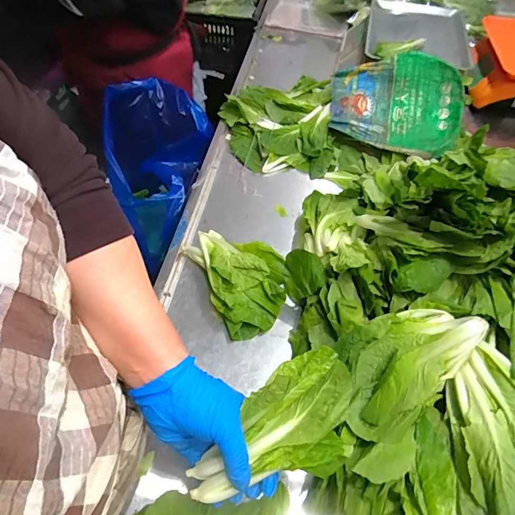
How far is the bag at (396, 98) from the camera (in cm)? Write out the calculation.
Edge pixels: (331, 104), (464, 104)
Physical size ≈ 29.0 cm
Size in the image = 464 - 331 = 133 px
Focal length ≈ 390 px
Distance = focal length · physical size / size in the image = 390 · 29.0 / 133 = 85.0 cm
